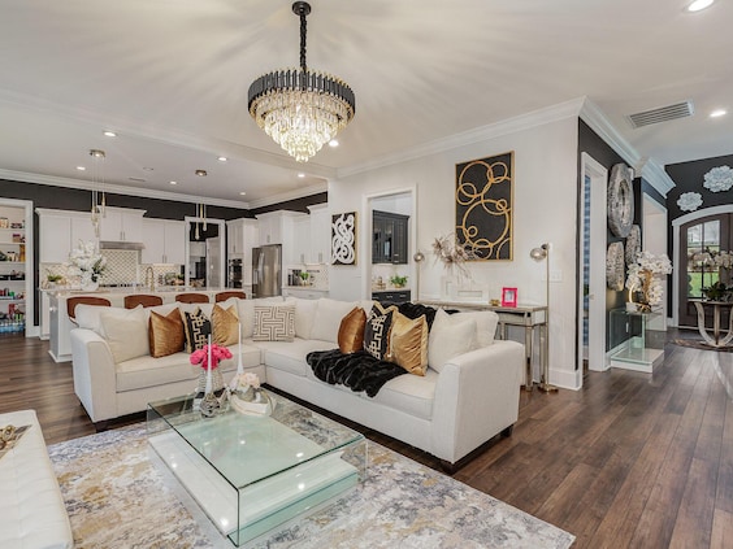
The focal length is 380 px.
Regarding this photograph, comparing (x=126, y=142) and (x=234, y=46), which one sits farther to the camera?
(x=126, y=142)

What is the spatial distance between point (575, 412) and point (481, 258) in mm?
1927

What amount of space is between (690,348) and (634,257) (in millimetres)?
1680

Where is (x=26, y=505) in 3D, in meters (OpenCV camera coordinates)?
(-1.17, 0.80, 1.28)

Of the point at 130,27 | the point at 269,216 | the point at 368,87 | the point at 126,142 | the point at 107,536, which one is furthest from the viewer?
the point at 269,216

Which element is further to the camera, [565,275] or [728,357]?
[728,357]

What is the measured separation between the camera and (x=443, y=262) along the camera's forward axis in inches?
198

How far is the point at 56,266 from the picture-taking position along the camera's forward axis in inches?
266

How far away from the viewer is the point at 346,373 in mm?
2918

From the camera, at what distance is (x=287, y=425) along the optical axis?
86.8 inches

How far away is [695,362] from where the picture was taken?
207 inches

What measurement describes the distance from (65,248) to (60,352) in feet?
9.57

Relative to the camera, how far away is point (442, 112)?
4.19m

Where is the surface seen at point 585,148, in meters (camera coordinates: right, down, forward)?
(2.34, -1.35, 4.23)

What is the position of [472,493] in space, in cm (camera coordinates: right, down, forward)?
(58, 121, 215)

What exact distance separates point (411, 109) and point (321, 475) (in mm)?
3592

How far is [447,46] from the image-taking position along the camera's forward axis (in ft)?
9.61

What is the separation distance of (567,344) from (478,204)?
6.07 ft

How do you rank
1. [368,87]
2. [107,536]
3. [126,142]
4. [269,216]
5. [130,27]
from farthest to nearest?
[269,216] → [126,142] → [368,87] → [130,27] → [107,536]

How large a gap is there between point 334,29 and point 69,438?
351 cm

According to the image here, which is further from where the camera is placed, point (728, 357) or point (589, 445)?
point (728, 357)

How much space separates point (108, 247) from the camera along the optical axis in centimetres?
733

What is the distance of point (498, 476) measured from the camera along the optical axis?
92.3 inches
